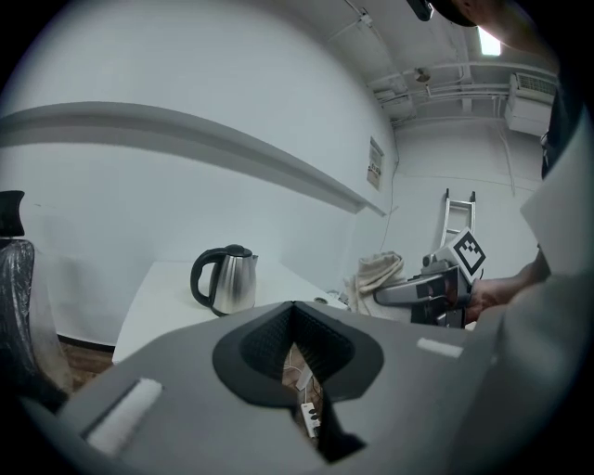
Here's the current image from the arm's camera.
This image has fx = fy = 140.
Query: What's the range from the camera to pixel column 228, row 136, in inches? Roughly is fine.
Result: 23 in from the camera.
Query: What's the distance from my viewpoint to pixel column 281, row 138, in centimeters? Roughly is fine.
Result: Depth: 66 cm.
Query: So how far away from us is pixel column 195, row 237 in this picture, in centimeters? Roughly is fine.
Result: I'd estimate 65 cm.
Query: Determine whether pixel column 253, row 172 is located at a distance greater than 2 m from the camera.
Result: No
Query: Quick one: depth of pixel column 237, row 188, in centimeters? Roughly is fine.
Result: About 73 cm from the camera.
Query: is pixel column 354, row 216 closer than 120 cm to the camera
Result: No
